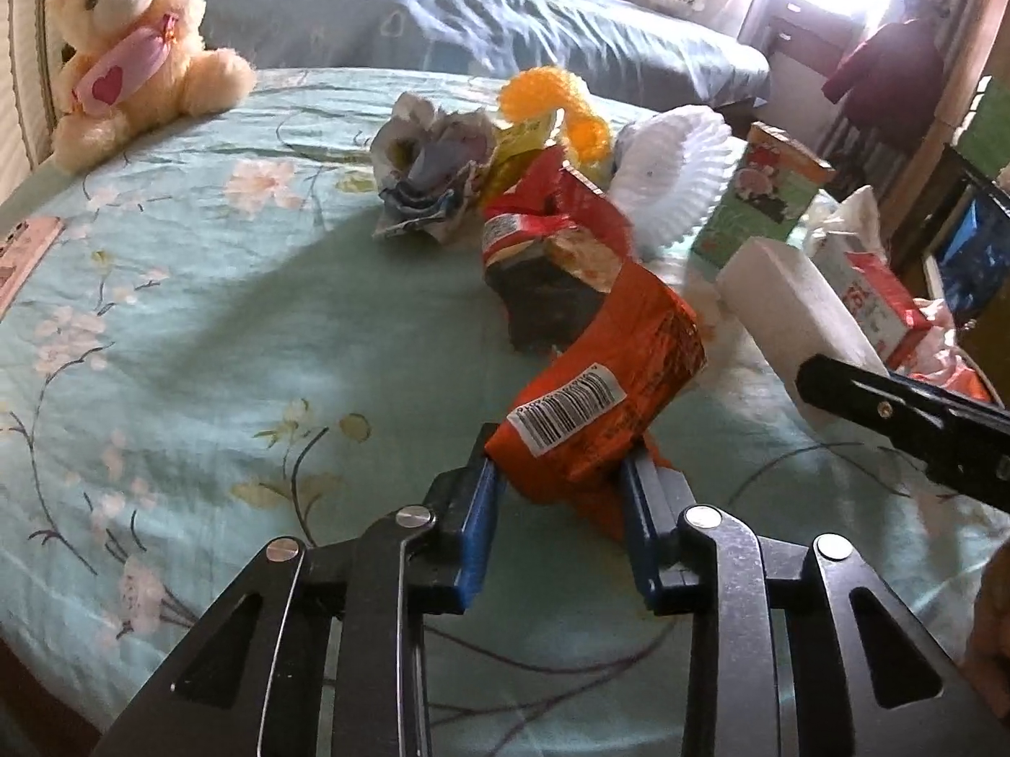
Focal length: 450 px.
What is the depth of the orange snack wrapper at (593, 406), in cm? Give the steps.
Real span ≈ 6.4 cm
Edge pixels: (549, 502), (655, 276)
Apparent span = √((655 - 549)² + (502 - 276)²) = 250 px
Distance = focal length · real span / apparent span = 450 · 6.4 / 250 = 11.5 cm
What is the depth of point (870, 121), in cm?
164.5
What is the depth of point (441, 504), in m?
0.084
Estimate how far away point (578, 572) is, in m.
0.117
